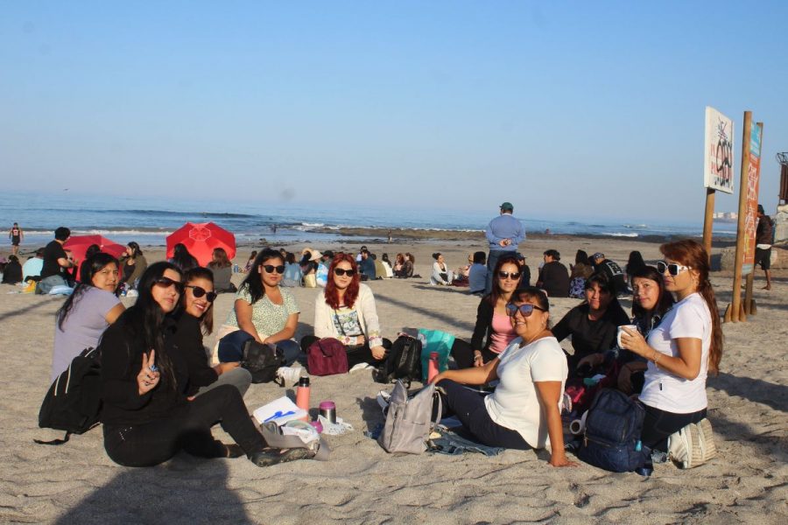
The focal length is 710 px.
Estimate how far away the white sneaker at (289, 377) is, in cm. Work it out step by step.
Opposite edges: (274, 380), (307, 374)
True size across the line of sight: about 30.9 cm
Apparent size = sqrt((307 - 274)^2 + (380 - 374)^2) = 34 px
Depth = focal length * true size / apparent size = 710 * 30.9 / 34 = 645.3 cm
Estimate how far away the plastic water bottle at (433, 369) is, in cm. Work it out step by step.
Opposite edges: (432, 351), (432, 381)
True size across the line of sight: about 25.5 cm
Apparent size = 381 - 351 = 30 px
Depth = focal length * true size / apparent size = 710 * 25.5 / 30 = 603.5 cm
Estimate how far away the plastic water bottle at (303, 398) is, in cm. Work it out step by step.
Opposite edges: (304, 376), (304, 419)
True size across the line of sight: about 32.2 cm
Apparent size = 419 - 376 = 43 px
Depth = focal length * true size / apparent size = 710 * 32.2 / 43 = 531.7 cm
